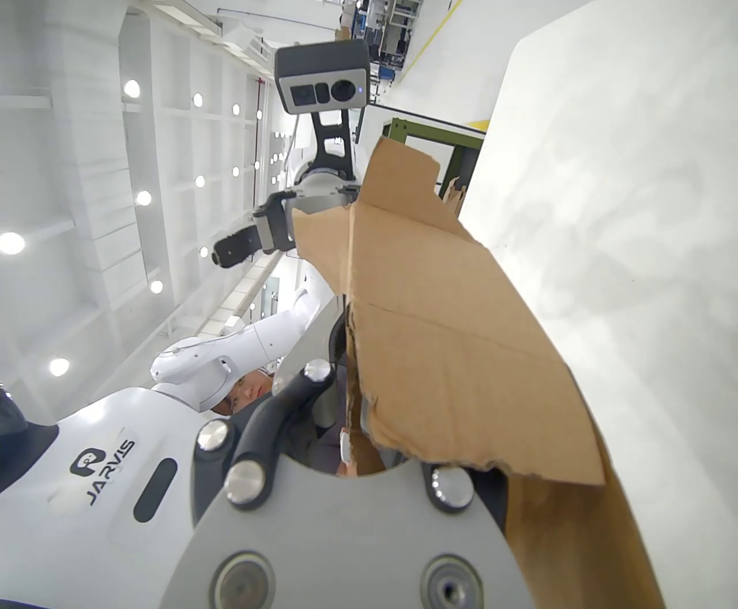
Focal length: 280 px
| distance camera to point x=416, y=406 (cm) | 6.4 |
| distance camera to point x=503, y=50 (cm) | 171.7 |
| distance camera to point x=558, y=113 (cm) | 35.5 |
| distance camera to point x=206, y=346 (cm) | 51.9 |
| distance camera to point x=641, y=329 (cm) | 22.8 |
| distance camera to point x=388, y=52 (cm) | 471.9 |
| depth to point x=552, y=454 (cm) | 6.4 |
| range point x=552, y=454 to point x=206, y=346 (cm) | 57.7 |
